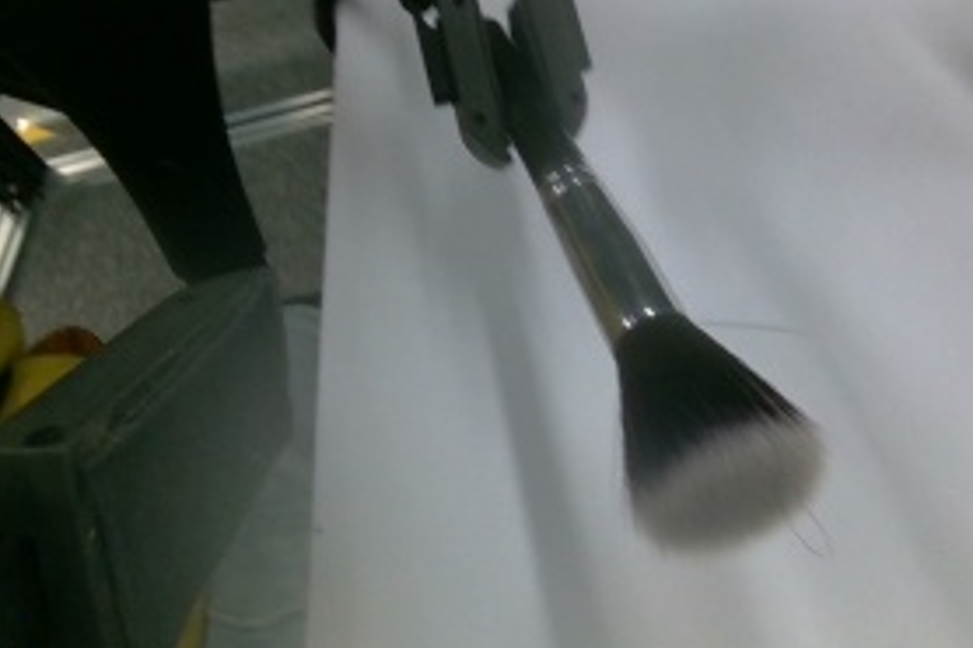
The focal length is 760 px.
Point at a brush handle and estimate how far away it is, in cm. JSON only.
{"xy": [617, 278], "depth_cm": 12.5}
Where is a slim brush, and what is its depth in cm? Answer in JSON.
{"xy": [722, 450], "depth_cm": 9.2}
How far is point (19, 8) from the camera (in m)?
0.328
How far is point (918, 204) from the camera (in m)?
0.254
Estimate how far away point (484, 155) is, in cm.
17.6
